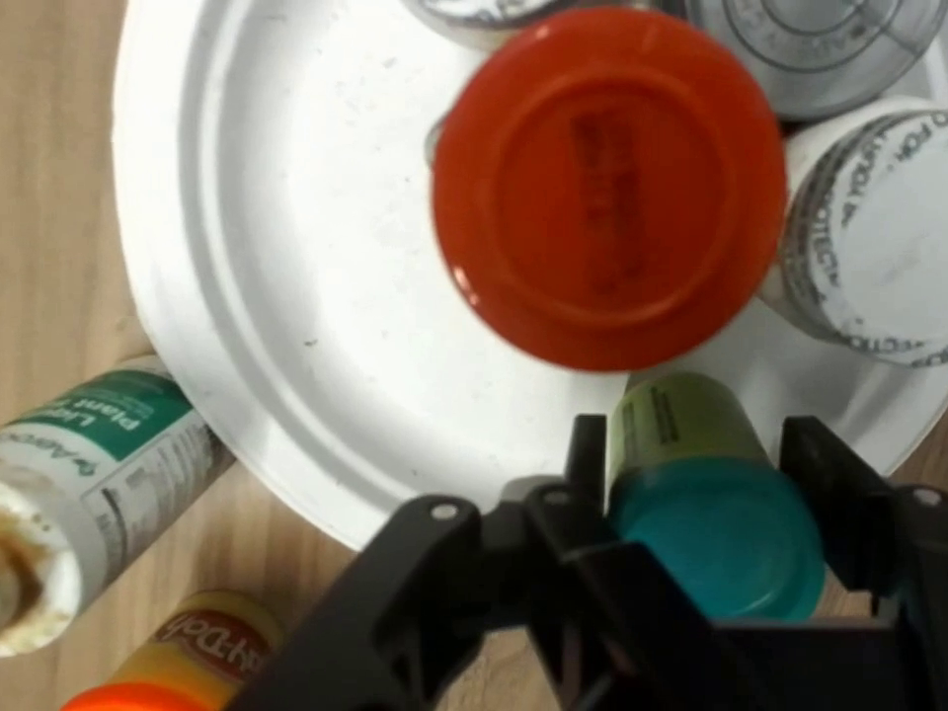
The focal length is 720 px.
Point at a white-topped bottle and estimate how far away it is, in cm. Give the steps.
Pixel: (928, 242)
Endpoints: (893, 362), (942, 107)
Span in pixels = sqrt((942 - 893)^2 + (362 - 107)^2) = 260 px
Physical span ≈ 3.9 cm
Depth = focal length * physical span / span in pixels = 720 * 3.9 / 260 = 10.8 cm
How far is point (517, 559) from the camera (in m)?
0.116
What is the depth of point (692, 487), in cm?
13.6
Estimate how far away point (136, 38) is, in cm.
16.1
